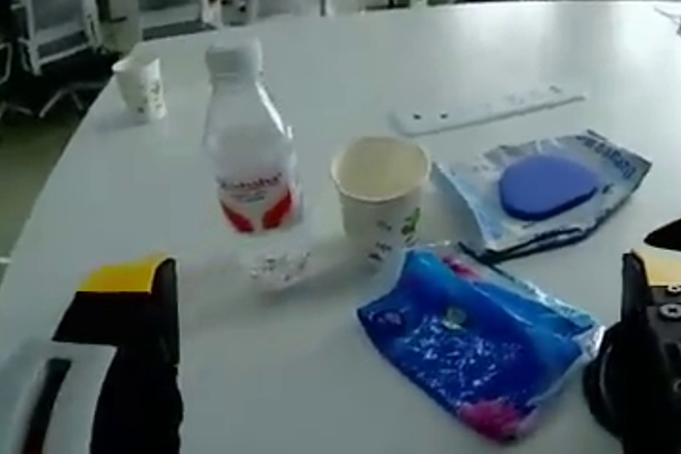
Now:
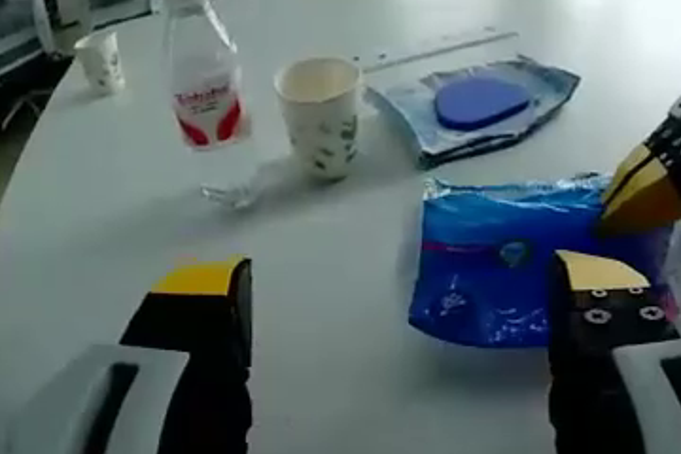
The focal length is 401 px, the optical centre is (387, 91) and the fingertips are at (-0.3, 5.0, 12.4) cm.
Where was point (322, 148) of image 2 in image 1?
[380, 243]
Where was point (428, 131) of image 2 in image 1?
[492, 221]
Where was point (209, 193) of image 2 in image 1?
[249, 270]
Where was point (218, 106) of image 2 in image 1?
[266, 197]
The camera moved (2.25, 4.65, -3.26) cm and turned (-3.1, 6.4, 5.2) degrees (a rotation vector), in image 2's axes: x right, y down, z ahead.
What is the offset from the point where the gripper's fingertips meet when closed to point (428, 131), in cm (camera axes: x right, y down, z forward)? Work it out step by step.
Match in image 1: (492, 221)
Lens distortion: too large to triangulate
Depth by eye ≈ 35.7 cm
Right of the camera = (x − centre x) × depth ÷ focal length = (428 − 387) × 35.7 ÷ 401 = 3.7 cm
Down from the camera = (y − centre y) × depth ÷ focal length = (131 − 91) × 35.7 ÷ 401 = 3.6 cm
Offset = (right, down, depth) − fingertips = (3.7, 3.6, 35.7) − (-0.3, 5.0, 12.4) = (4.0, -1.4, 23.3) cm
Between the fingers? no
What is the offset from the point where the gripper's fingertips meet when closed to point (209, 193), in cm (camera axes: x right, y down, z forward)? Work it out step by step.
Match in image 1: (249, 270)
Lens distortion: too large to triangulate
Depth by eye ≈ 28.7 cm
Right of the camera ≈ -14.1 cm
Down from the camera ≈ 8.1 cm
Offset = (right, down, depth) − fingertips = (-14.1, 8.1, 28.7) − (-0.3, 5.0, 12.4) = (-13.8, 3.1, 16.3) cm
Between the fingers? no
